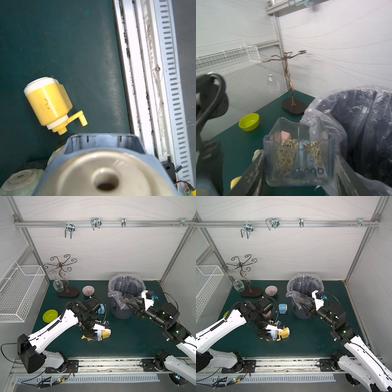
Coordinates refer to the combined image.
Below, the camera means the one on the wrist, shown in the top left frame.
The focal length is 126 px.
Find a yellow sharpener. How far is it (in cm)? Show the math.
Position in the image: (49, 101)
Edges: (40, 78), (66, 126)
Span in pixels = sqrt((66 - 40)**2 + (126 - 78)**2) = 55 px
Actual span ~ 7.8 cm
Depth = focal length * actual span / span in pixels = 126 * 7.8 / 55 = 17.9 cm
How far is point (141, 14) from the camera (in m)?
0.278
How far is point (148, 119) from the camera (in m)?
0.290
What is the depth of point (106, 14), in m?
0.271
